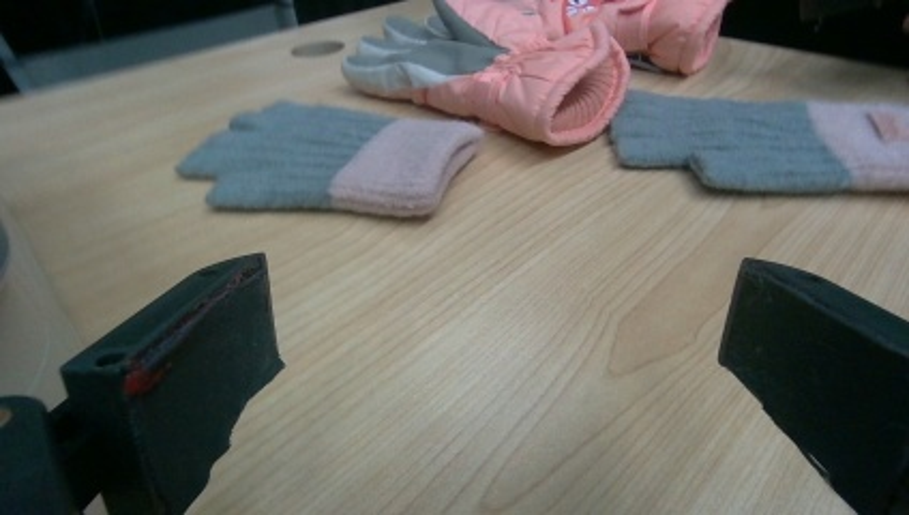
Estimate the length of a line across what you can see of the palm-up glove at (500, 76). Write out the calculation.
True size ≈ 19.2 cm
Opposite edges: (346, 61), (625, 89)
Size in the image = √((625 − 346)² + (89 − 61)²) = 280 px
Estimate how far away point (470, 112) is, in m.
0.28
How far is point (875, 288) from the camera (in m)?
0.17
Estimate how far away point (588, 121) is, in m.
0.27
